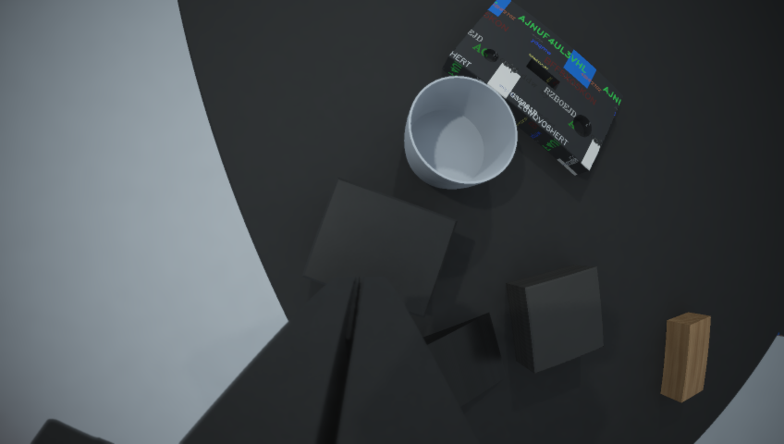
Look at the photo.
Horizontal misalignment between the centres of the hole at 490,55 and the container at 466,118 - 6.5 centimeters
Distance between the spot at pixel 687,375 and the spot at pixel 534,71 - 26.1 centimeters
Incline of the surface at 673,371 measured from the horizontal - 90°
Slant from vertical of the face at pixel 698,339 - 90°
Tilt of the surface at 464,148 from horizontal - 0°
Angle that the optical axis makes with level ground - 83°
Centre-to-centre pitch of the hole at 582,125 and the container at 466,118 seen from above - 9.3 centimeters
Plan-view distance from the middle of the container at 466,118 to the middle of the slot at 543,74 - 8.3 centimeters
